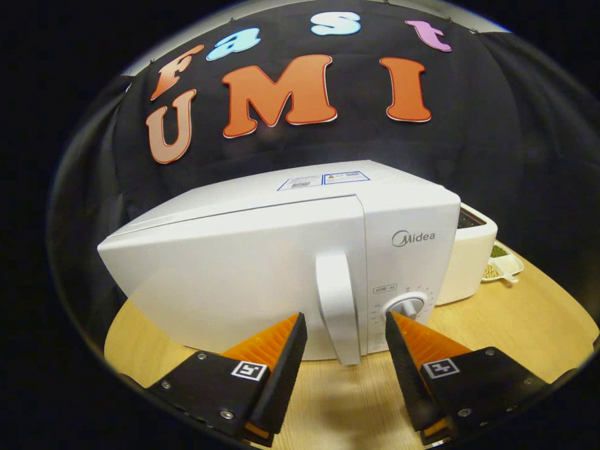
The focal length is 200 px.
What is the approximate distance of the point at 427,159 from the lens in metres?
0.504

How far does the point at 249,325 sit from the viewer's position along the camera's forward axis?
178 millimetres

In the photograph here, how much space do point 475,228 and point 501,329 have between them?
20.7 cm

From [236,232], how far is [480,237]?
0.915ft

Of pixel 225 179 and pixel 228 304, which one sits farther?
pixel 225 179

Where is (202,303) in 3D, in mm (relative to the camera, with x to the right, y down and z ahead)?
(-99, 83, 170)

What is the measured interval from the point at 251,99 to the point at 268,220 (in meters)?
0.575

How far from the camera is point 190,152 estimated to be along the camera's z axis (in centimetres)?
58.0

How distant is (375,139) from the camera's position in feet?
1.660

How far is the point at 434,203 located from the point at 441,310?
0.912 ft

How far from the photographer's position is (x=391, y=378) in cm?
16.8

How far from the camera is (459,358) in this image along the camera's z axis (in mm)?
50

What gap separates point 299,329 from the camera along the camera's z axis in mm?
118

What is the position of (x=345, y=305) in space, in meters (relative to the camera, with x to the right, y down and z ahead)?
(0.026, 0.057, 0.114)

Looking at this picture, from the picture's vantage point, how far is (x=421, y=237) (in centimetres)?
12.0

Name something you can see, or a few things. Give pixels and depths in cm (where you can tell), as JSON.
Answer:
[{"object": "white boxy appliance", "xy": [469, 255], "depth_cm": 20.3}, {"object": "vertical white handle", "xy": [337, 306], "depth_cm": 11.5}, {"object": "white microwave", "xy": [238, 263], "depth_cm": 14.0}, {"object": "wooden table", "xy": [531, 319]}, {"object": "round dial", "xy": [407, 307], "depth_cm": 14.1}]

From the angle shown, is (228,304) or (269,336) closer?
(269,336)

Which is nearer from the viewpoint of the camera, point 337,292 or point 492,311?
point 337,292
